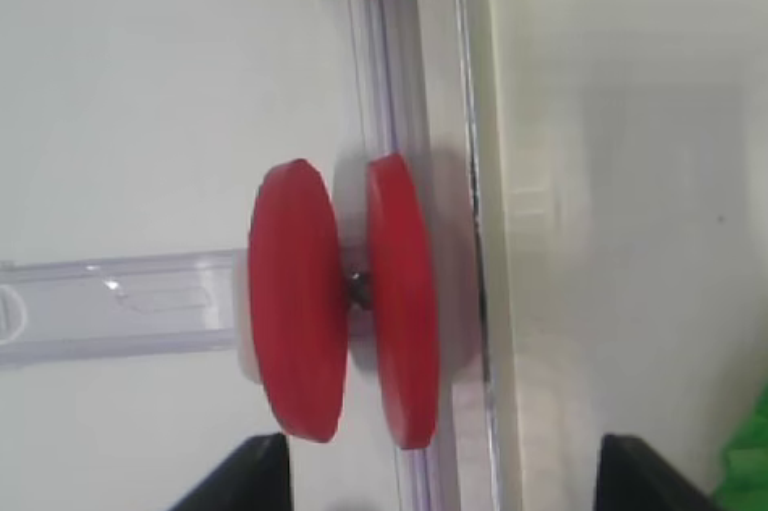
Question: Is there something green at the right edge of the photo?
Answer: Yes, part of something green is visible at the right edge.

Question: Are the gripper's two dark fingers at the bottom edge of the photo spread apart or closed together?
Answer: The two dark fingers are spread apart.

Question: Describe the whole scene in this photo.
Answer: Two red, rounded pieces sit side by side against a pale surface, with a small dark metallic part between them and clear plastic strips running behind. To their right are a long vertical edge and a plain, pale area with a bit of green at the side. Two dark gripper fingers poke in from the bottom.

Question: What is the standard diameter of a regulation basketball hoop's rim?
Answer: 18 inches (about 46 cm)

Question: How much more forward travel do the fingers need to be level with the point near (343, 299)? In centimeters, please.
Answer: 13.5

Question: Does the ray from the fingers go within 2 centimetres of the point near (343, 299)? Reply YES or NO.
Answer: NO.

